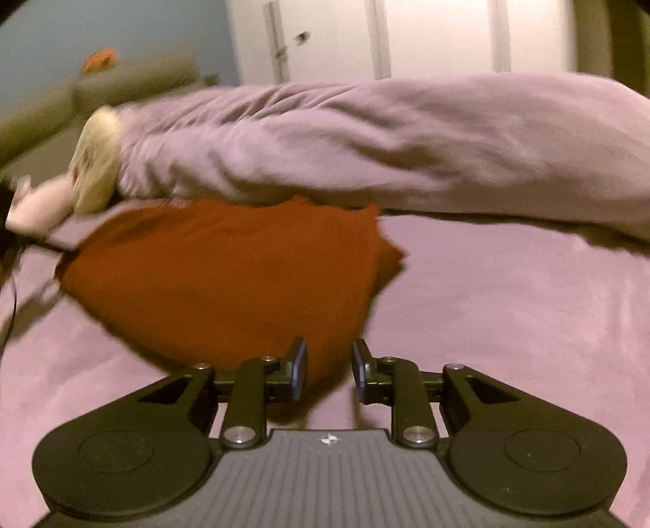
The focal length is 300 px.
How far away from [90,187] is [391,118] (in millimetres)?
691

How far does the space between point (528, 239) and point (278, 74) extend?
2.385 m

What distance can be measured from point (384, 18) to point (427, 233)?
201.2 centimetres

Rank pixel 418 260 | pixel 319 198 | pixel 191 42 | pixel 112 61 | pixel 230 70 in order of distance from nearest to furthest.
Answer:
pixel 418 260
pixel 319 198
pixel 112 61
pixel 191 42
pixel 230 70

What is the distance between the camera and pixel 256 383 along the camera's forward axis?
0.268ft

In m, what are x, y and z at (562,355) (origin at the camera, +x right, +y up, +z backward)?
(0.164, -0.057, -0.162)

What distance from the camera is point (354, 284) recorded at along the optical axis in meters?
0.214

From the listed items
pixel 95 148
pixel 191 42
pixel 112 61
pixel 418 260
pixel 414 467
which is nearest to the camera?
pixel 414 467

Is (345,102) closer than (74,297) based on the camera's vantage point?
No

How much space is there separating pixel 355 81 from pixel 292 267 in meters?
2.083

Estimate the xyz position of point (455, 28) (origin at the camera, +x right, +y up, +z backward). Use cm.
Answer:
(78.7, 154.0, -129.8)

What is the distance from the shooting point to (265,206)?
1.402ft

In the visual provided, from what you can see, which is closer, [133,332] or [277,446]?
[277,446]

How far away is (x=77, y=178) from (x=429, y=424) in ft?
3.014

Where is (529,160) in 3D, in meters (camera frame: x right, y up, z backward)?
(0.215, 0.123, -0.257)

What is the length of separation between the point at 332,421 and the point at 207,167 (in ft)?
1.503

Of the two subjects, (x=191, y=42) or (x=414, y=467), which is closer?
(x=414, y=467)

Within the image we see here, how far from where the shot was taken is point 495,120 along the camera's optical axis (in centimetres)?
26.9

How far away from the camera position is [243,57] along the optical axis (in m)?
1.976

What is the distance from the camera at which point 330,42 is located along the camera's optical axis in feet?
5.519

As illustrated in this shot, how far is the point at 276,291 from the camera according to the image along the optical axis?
21.8 cm

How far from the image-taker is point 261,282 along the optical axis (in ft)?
0.771

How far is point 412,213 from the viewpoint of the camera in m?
0.347
